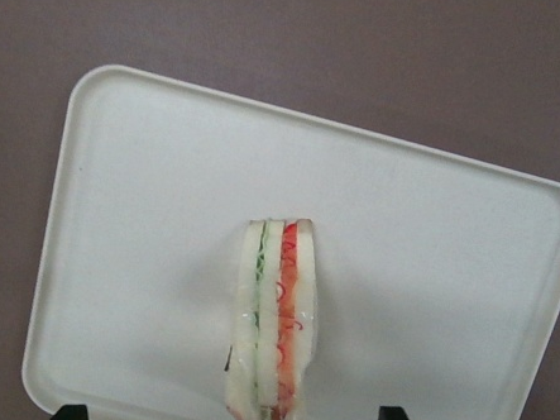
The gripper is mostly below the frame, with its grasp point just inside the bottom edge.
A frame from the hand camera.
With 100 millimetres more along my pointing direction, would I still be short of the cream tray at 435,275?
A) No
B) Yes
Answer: B
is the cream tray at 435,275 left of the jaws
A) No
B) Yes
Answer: A
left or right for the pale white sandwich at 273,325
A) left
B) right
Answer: B
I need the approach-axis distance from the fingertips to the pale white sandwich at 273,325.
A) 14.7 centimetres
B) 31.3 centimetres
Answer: A
